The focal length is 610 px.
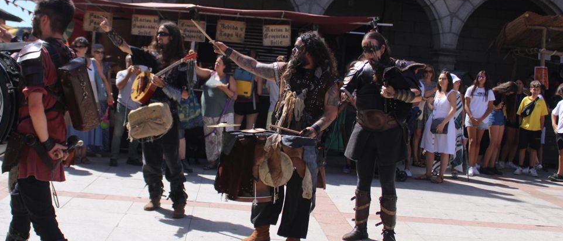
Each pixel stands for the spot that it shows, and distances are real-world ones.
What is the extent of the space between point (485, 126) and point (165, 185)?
235 inches

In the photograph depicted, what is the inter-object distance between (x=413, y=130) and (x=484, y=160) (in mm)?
1894

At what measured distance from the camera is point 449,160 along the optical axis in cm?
981

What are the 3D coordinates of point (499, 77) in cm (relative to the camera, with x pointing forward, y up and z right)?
(1722, 118, 605)

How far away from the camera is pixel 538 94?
11.0 m

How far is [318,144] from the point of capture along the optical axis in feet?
16.7

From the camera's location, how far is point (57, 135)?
359 centimetres

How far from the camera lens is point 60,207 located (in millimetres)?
5842

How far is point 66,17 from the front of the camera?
11.8ft

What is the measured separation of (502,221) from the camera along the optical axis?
704 centimetres

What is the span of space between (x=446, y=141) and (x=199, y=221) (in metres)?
4.91

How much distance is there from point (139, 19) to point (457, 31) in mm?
7429

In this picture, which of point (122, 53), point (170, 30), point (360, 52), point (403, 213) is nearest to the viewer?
point (170, 30)

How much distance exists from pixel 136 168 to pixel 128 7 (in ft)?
9.93

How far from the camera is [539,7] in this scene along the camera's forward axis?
16065 mm

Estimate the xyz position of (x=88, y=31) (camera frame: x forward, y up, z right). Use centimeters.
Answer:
(1055, 156, -337)

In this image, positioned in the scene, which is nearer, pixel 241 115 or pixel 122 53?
pixel 241 115

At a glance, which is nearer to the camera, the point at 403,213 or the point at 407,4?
the point at 403,213

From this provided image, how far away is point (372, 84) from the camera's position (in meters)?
5.43

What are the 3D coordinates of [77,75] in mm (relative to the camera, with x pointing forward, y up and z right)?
(3468, 259, -1175)

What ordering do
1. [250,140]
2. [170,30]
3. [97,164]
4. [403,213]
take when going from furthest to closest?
[97,164] > [403,213] > [170,30] > [250,140]

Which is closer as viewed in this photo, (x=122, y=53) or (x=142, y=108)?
(x=142, y=108)

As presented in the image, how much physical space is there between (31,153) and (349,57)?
40.3ft
